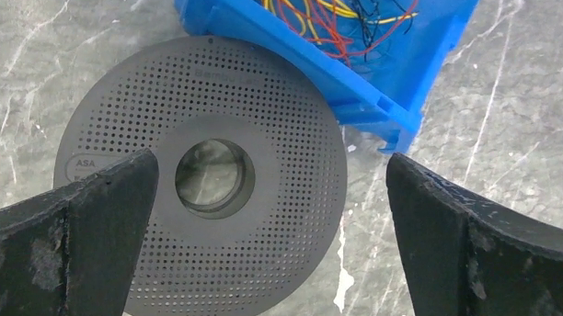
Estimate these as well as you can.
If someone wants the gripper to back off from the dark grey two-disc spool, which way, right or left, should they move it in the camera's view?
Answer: right
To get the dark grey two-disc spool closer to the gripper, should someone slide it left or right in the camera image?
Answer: right
